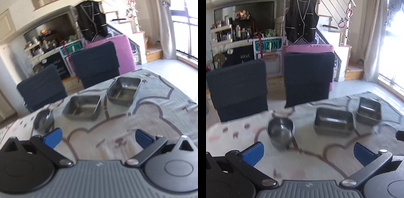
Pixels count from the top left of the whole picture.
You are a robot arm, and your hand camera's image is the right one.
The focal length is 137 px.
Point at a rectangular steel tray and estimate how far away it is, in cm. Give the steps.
Position in the image: (333, 121)
Opposite edges: (313, 120), (353, 123)
Span in the image = sqrt((353 - 313)**2 + (123 - 120)**2) = 40 px
True span ~ 14.0 cm
Distance from the camera = focal length * true span / span in the image = 137 * 14.0 / 40 = 48.0 cm
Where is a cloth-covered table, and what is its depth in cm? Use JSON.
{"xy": [309, 160], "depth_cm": 36.8}
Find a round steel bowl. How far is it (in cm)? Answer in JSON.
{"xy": [280, 130], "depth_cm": 43.9}
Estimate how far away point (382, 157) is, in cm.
8.0
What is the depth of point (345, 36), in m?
2.008
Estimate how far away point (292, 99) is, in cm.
110.7
